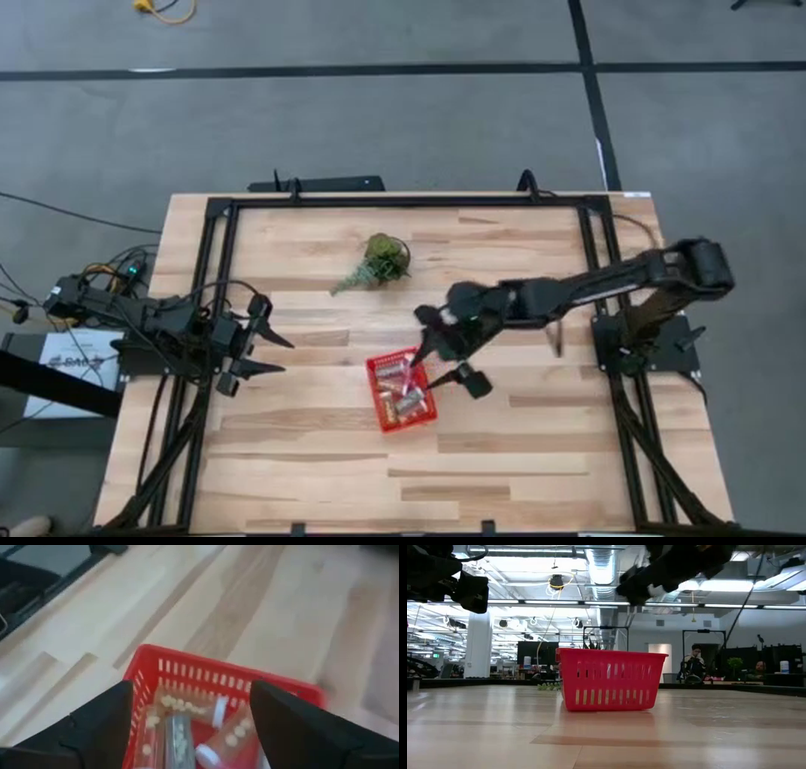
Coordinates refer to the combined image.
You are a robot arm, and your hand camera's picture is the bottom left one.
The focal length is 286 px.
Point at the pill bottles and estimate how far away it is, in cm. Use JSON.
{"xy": [178, 740], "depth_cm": 23.8}
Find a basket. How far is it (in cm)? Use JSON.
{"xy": [235, 680], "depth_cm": 24.1}
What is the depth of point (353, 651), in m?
0.31
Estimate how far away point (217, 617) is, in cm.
34.7
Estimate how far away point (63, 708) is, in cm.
27.8
